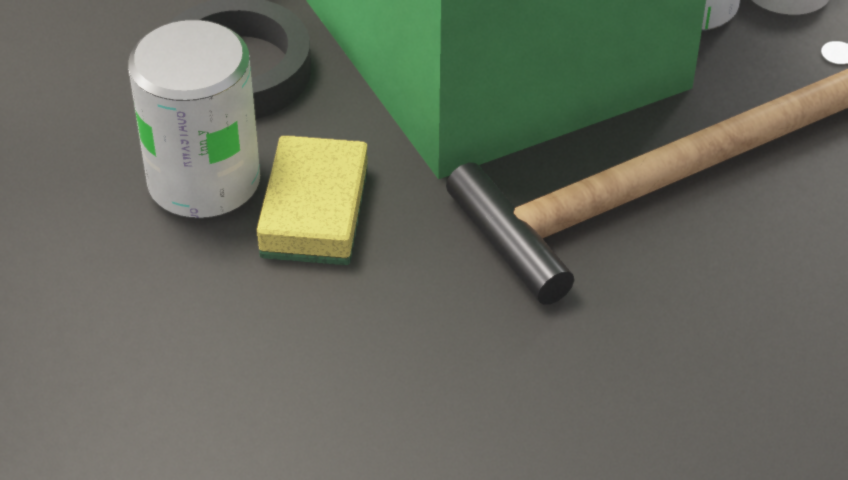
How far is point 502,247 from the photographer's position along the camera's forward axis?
106.0 cm

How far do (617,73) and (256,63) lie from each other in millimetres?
257

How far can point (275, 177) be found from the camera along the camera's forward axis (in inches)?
42.90

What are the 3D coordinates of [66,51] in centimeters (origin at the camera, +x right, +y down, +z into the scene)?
(-25.5, -13.4, 121.4)

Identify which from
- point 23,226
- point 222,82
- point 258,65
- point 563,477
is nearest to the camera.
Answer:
point 563,477

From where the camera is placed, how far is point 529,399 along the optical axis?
1.00m

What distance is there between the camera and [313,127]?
45.67 inches

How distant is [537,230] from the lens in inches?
42.11

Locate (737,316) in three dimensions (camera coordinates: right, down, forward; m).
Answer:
(0.192, 0.047, 1.044)

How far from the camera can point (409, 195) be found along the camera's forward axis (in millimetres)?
1115

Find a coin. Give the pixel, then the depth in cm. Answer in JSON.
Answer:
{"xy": [835, 53], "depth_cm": 121.2}

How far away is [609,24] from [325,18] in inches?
9.02

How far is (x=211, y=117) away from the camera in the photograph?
103.5 cm

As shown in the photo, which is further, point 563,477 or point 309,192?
point 309,192

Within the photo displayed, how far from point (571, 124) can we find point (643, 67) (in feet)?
0.20

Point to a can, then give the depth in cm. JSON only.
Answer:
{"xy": [195, 118], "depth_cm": 103.2}

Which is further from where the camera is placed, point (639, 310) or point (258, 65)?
point (258, 65)

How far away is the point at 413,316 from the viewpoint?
104.3 centimetres

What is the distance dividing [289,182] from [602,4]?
230 mm
